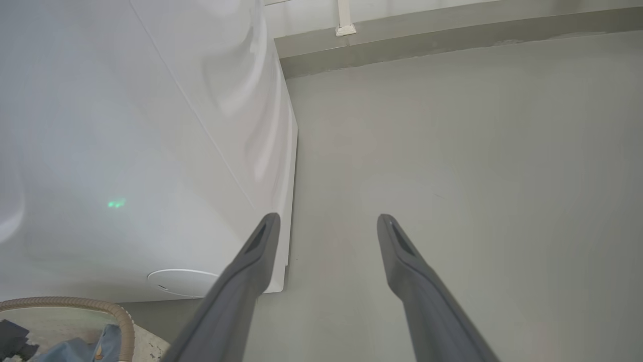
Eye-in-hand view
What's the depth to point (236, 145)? 26.9 cm.
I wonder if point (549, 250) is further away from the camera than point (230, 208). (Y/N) Y.
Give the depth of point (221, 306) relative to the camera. 6.5 cm.
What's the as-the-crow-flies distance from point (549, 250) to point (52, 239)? 67.8 cm.
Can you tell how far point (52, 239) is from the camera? 25.5 cm.
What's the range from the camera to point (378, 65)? 87.2 cm.
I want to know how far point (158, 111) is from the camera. 15.7 cm.
